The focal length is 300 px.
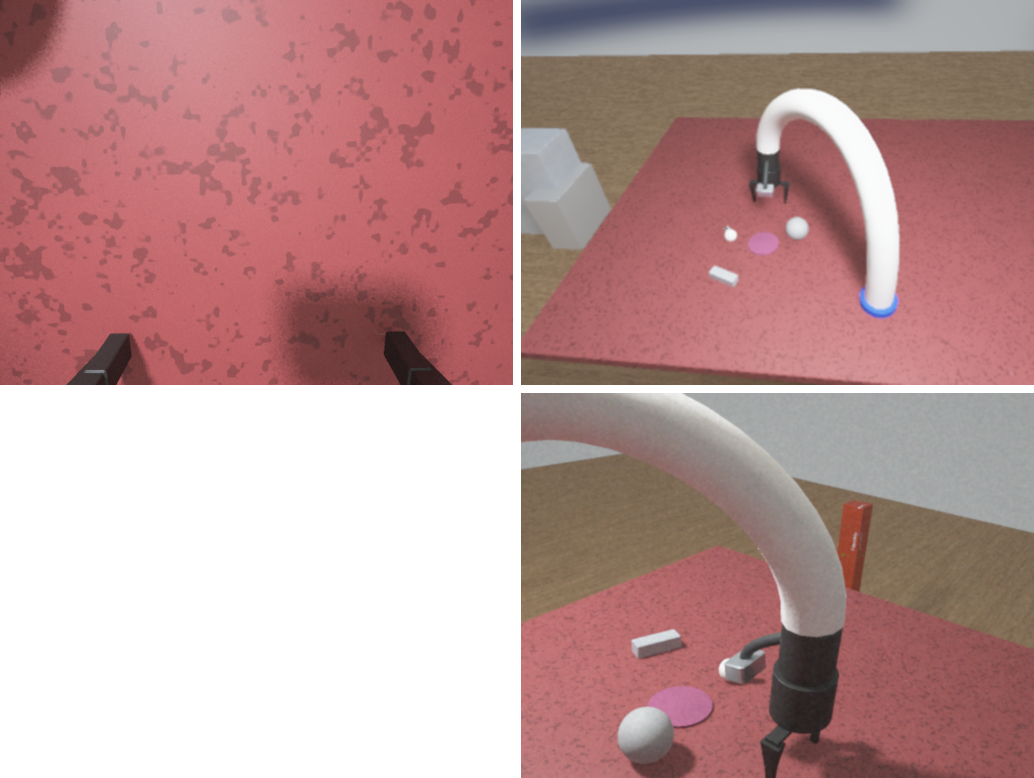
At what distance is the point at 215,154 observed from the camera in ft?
0.331

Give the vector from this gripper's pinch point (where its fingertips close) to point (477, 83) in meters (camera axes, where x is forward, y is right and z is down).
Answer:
(-0.013, 0.073, -0.093)

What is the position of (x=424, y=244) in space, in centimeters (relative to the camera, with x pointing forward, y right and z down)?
(10.9, 6.2, 1.9)

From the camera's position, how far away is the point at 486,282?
0.369ft

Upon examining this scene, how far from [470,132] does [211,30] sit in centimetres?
9.3

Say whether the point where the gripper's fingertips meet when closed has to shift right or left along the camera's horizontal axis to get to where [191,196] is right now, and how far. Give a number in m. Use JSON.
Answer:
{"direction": "left", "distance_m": 0.023}

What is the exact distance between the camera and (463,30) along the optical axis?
0.096 metres

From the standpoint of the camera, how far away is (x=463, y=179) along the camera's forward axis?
10.5 cm

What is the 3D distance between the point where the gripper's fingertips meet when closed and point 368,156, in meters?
0.080

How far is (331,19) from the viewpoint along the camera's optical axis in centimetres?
9.4

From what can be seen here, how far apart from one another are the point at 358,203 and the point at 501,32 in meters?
0.071

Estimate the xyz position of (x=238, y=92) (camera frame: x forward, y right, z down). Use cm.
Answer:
(9.7, -0.6, -3.3)

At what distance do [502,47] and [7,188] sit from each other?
0.171 metres

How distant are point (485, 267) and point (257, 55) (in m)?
0.113

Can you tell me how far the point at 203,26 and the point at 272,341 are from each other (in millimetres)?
114

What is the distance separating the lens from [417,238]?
0.356 ft

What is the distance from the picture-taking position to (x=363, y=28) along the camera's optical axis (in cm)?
9.5

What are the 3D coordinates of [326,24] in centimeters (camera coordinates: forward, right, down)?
(9.4, 2.2, -5.3)

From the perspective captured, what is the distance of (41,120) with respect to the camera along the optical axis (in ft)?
0.319

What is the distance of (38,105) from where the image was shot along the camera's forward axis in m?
0.096

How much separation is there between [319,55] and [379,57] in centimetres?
2.0
